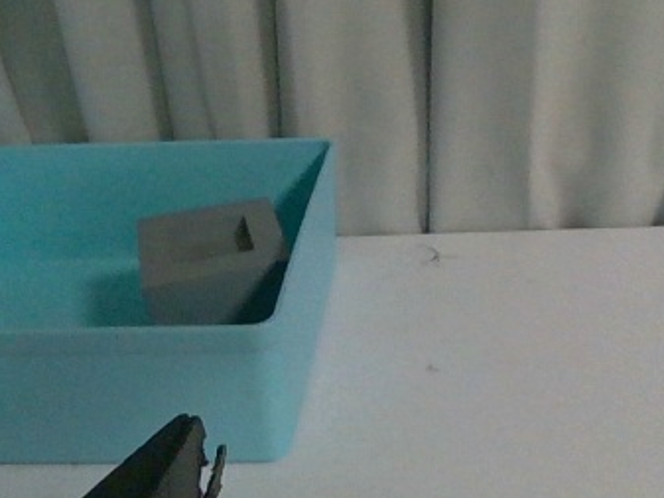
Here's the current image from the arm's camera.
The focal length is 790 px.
camera to pixel <64, 321> distance pls
Measure in cm. No need to be exact. Leave out the unit.
Answer:
60
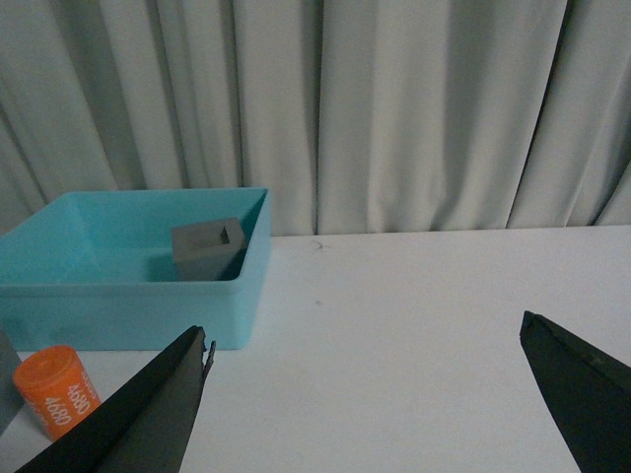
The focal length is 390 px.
camera to pixel <398, 166> distance pls
Measure in cm. No need to be exact. Leave out the unit.
Answer:
61
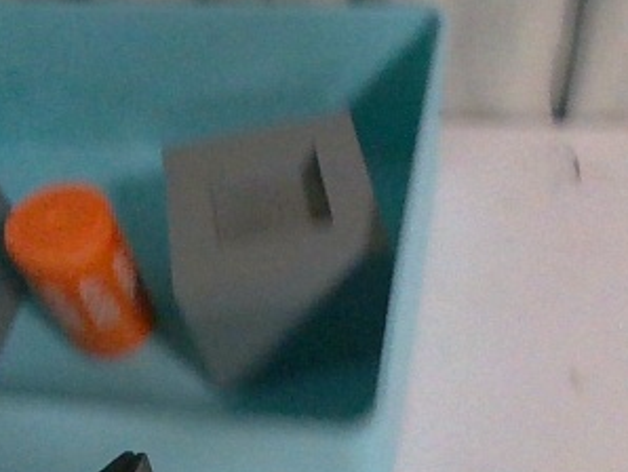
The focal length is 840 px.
camera to pixel <496, 218> distance pls
Measure in cm. No need to be exact. Leave out the unit.
Answer:
46
